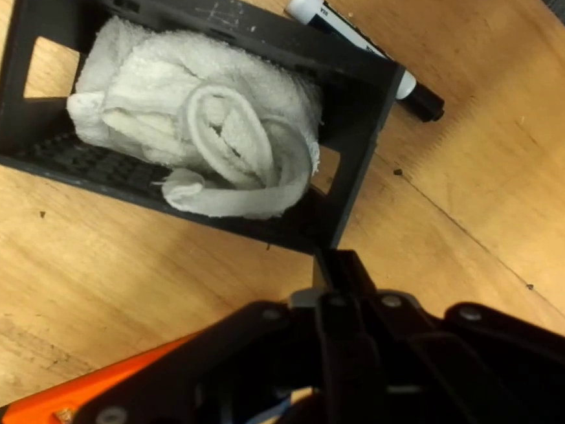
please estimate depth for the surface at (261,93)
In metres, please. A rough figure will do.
0.20 m
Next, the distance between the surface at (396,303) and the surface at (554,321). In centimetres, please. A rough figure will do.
32 cm
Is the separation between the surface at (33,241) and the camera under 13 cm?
no
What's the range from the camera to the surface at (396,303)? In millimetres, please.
129 mm
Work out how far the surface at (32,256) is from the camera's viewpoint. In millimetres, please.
295 mm
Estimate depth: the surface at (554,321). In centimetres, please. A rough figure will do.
39 cm
